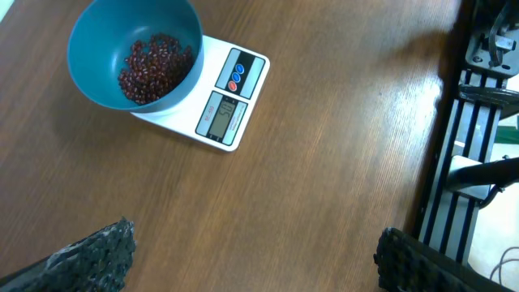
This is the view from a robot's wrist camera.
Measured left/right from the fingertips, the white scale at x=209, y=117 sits 72 millimeters left.
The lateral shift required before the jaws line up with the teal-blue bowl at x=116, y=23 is 198 millimeters left.
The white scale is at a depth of 374 millimeters.
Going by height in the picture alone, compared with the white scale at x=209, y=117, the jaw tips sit lower.
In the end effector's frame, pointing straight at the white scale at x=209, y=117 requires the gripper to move down.
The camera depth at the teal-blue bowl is 358 millimeters.
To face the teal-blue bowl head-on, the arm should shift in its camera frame up.
